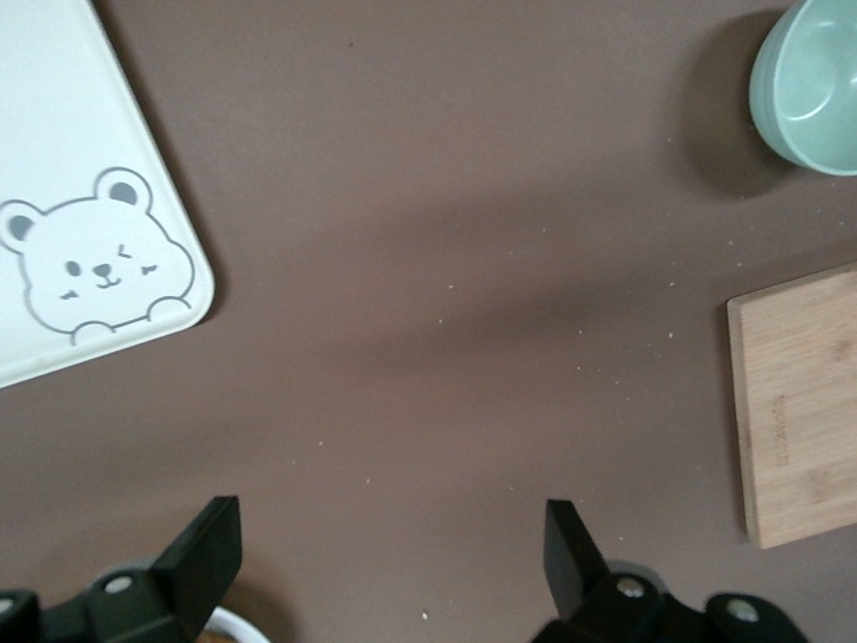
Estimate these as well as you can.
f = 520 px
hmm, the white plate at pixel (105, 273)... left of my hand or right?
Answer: Left.
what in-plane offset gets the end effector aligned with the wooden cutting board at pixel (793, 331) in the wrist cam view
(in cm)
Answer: Right: 29.1 centimeters / up: 2.7 centimeters.
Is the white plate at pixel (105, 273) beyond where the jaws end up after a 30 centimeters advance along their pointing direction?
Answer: No.
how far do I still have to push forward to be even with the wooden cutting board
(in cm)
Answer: 23.3 centimeters.
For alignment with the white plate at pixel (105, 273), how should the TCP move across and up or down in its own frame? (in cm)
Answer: Left: 20.8 centimeters / up: 7.2 centimeters.
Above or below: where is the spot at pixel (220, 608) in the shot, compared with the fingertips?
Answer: Below.
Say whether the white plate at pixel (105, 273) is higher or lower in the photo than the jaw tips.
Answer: Higher.
